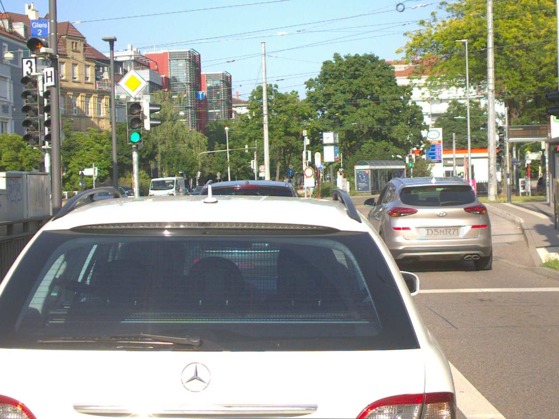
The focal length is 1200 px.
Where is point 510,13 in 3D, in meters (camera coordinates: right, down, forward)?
(13.66, -11.48, 70.58)

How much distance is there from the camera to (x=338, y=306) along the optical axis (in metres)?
3.65

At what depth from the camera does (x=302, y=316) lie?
3616 mm

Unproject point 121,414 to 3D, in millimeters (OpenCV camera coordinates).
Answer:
(-462, 596, 3496)

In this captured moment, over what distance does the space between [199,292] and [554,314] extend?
11.0 metres

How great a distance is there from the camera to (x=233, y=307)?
3.67 meters

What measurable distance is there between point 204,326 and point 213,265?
0.66 feet

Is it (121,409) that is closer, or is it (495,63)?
(121,409)

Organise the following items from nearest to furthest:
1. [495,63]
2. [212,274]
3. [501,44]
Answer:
[212,274] → [501,44] → [495,63]

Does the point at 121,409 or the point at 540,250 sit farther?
the point at 540,250

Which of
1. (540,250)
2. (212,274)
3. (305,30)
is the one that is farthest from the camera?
(305,30)

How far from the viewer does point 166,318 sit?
3821 millimetres

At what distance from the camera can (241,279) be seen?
3855 mm

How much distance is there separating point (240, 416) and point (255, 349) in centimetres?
21

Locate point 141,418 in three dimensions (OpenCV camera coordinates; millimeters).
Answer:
(-401, 603, 3480)

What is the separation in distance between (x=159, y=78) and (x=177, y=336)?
64.1 ft

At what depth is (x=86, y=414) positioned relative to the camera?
11.4 ft

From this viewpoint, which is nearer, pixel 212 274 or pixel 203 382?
pixel 203 382

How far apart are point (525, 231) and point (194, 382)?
1134 inches

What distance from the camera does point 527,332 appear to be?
40.4 ft

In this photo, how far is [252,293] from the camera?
12.4 feet

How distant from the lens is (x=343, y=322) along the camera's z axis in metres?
3.94

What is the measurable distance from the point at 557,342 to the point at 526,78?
58.3m
